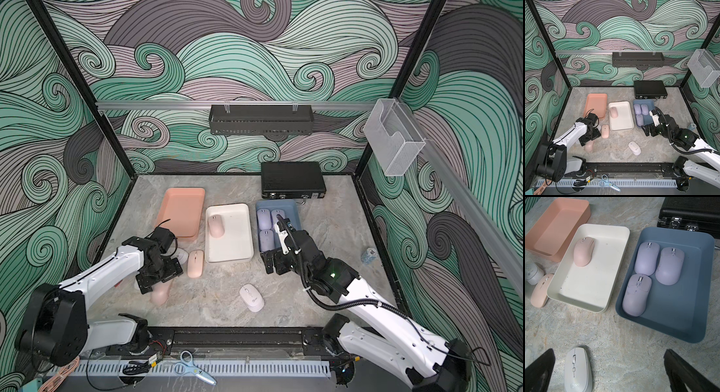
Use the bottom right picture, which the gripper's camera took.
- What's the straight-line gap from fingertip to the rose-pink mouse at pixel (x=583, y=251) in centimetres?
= 33
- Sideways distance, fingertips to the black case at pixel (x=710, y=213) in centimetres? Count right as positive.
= +27
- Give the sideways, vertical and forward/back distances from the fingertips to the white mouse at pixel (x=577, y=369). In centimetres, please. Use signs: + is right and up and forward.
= -7, -16, +8
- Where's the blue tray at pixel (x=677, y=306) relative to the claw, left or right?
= right
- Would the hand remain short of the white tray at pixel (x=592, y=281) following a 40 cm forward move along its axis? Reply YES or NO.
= NO.
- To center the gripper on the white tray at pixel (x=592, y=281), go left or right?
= left
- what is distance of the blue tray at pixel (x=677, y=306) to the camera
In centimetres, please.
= 28
